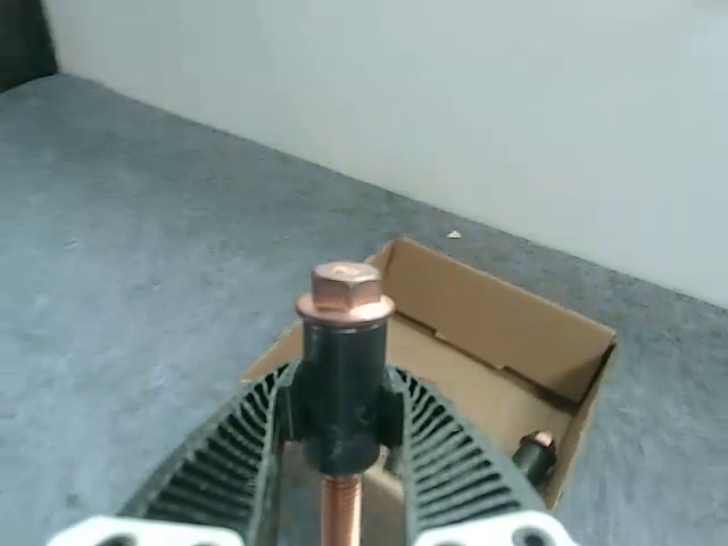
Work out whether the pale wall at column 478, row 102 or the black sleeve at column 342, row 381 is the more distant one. pale wall
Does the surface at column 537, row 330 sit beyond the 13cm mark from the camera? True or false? true
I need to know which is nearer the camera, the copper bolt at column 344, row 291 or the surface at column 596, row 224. copper bolt at column 344, row 291
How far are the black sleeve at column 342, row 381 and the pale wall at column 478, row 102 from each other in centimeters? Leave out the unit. 36.2
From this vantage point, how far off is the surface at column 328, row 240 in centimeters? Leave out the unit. 43.2
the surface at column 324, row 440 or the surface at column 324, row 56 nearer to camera surface at column 324, row 440
